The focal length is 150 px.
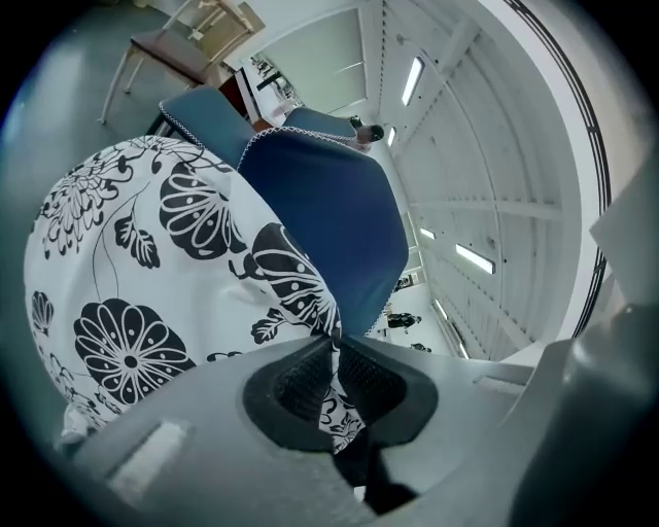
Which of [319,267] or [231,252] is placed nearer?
[231,252]

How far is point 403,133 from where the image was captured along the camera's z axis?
3.29 meters

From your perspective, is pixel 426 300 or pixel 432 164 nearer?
pixel 432 164

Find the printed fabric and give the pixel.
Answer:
[154,269]

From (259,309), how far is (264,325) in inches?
0.55

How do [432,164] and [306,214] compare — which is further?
[432,164]

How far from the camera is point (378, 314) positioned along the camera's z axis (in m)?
0.33

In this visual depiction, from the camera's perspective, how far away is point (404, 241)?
0.34 metres

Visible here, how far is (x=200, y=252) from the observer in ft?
0.37

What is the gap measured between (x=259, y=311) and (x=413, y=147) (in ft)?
16.12

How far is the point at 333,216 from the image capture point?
0.29 meters

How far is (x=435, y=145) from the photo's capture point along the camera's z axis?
7.757 feet

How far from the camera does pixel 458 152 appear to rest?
1.81 meters

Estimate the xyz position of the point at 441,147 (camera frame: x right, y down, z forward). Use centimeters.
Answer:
(209.9, -216.1, 221.0)

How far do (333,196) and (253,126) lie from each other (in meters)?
0.83

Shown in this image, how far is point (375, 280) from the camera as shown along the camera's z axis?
0.34 meters

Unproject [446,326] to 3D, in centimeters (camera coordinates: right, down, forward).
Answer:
(403.8, 232.4, 449.0)

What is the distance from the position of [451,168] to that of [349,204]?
11.035 ft
